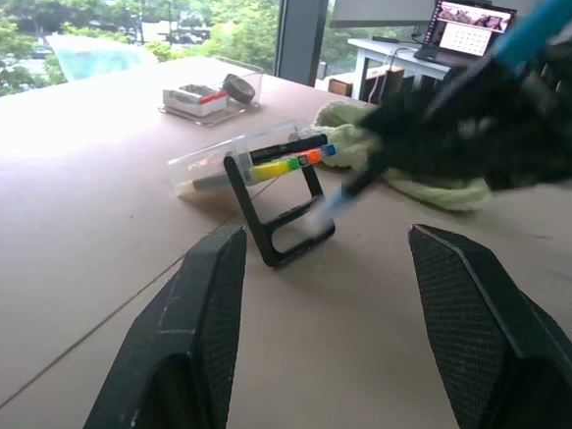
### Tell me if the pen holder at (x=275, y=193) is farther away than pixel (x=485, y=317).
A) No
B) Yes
B

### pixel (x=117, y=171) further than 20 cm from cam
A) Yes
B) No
A

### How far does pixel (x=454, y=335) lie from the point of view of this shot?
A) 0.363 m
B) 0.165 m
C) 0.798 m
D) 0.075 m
D

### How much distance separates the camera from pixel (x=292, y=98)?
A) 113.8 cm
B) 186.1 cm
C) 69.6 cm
C

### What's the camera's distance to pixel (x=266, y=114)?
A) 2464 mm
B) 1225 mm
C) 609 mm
C

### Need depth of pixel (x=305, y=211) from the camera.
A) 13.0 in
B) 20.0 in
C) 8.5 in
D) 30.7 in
A

